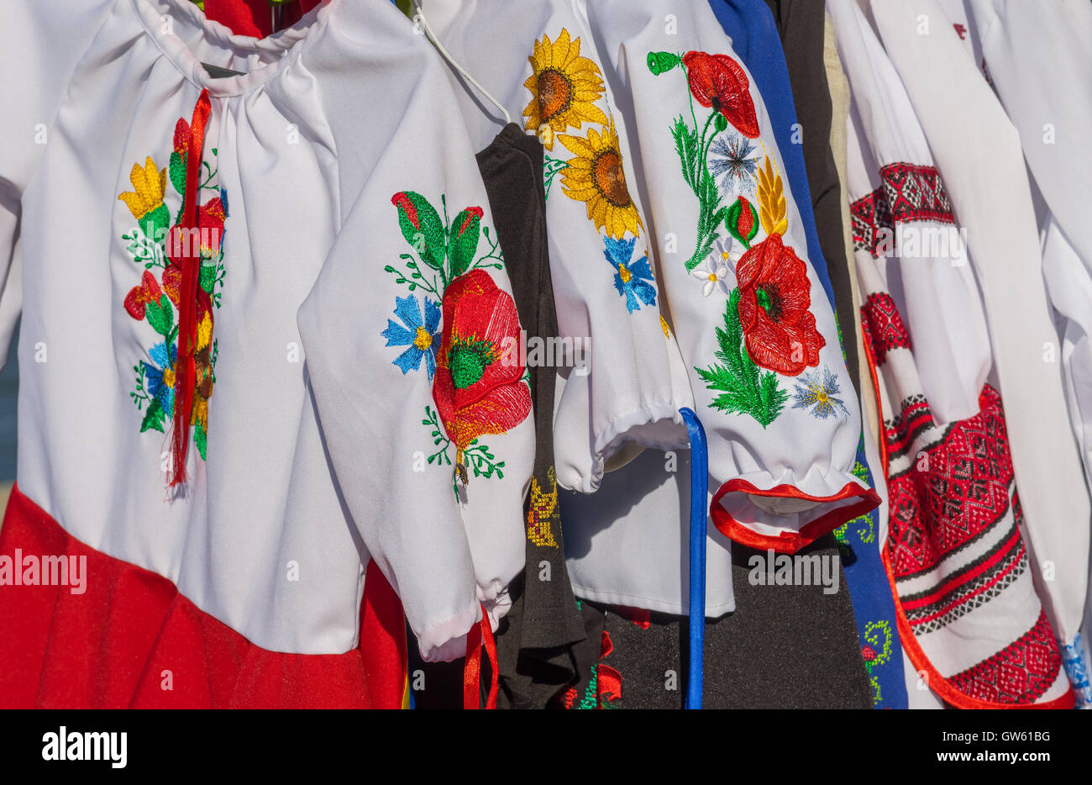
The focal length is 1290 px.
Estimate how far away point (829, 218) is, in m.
0.85
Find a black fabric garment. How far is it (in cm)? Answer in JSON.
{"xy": [544, 570], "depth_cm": 75.6}
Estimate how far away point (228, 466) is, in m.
0.77
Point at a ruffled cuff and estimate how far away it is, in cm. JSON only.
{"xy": [789, 508], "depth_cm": 74.9}
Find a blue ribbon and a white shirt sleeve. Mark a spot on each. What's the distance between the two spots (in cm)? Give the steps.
Blue ribbon: at (697, 553), depth ≈ 75.7 cm
White shirt sleeve: at (425, 371), depth ≈ 71.4 cm
Offset in the image plane ≈ 18.9 cm
Depth offset = 75.7 - 71.4 = 4.3 cm
Straight-line distance = √(offset in the image plane² + depth offset²) = √(18.9² + 4.3²) = 19.4 cm
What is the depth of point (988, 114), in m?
0.91
